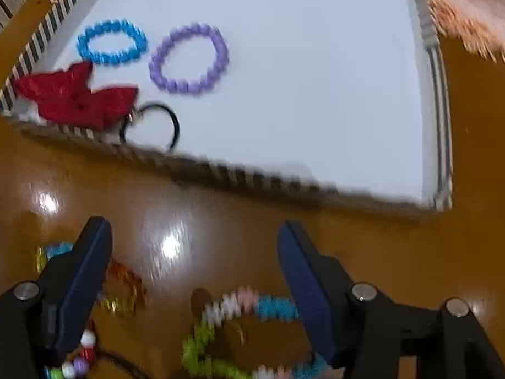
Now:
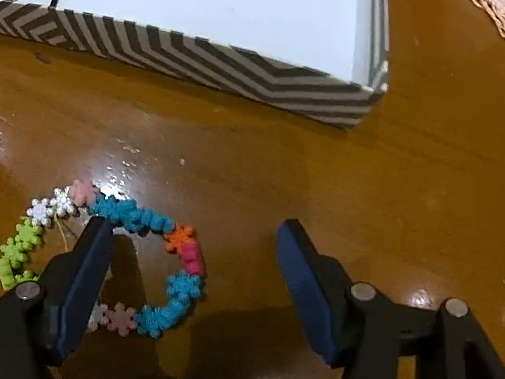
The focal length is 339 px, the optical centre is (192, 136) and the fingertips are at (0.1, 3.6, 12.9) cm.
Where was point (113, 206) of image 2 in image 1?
[272, 304]
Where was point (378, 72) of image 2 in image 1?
[444, 188]
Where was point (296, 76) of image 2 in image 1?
[394, 207]
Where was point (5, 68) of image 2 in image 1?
[142, 194]
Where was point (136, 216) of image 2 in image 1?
[288, 310]
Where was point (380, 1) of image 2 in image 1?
[444, 117]
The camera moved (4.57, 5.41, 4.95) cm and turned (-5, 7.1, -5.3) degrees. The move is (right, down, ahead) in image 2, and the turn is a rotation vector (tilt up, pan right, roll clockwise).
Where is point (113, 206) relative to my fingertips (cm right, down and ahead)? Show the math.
In image 1: (272, 304)
Lens distortion: too large to triangulate
Depth by eye ≈ 13.1 cm
Right of the camera ≈ -3.2 cm
Down from the camera ≈ 2.8 cm
Offset = (right, down, depth) - fingertips = (-3.2, 2.8, 13.1) - (0.1, 3.6, 12.9) = (-3.3, -0.8, 0.2) cm
Would the fingertips close on that exact spot? maybe
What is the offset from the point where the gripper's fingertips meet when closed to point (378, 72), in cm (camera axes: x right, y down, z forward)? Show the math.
In image 1: (444, 188)
Lens distortion: too large to triangulate
Depth by eye ≈ 12.2 cm
Right of the camera ≈ 7.6 cm
Down from the camera ≈ -2.6 cm
Offset = (right, down, depth) - fingertips = (7.6, -2.6, 12.2) - (0.1, 3.6, 12.9) = (7.5, -6.2, -0.7) cm
Would the fingertips close on that exact spot? no
